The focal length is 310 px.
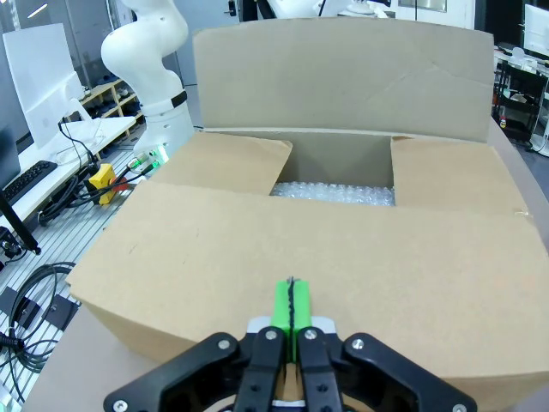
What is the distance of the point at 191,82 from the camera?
3888mm

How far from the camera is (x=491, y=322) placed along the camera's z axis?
0.462 ft

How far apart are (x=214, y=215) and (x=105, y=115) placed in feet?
9.80

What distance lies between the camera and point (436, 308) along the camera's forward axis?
0.15 m

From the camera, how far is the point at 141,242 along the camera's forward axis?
0.21 metres

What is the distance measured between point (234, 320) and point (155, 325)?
4.8 centimetres

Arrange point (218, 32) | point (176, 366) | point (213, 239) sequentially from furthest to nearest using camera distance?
point (218, 32)
point (213, 239)
point (176, 366)

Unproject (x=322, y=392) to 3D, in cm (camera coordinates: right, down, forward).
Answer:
(1.2, 4.9, 7.5)

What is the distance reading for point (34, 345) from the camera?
1.310 ft

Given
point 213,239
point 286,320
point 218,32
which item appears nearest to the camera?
point 286,320

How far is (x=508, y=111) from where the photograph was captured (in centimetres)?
207.9

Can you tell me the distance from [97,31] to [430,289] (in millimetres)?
3460

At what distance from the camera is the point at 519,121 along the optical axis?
81.71 inches

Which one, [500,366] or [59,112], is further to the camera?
[59,112]

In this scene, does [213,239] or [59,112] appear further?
[59,112]

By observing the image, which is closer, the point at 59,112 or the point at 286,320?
the point at 286,320

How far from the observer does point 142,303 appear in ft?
0.57

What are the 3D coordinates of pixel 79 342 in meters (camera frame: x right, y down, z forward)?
(-0.215, 0.140, 0.264)

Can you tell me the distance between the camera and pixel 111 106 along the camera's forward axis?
2679 millimetres

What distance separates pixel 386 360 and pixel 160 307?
0.449ft

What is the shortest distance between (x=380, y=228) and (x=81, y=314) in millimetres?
327

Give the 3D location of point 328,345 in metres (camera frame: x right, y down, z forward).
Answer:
(0.017, 0.046, 0.101)

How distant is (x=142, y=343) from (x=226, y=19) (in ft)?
12.72
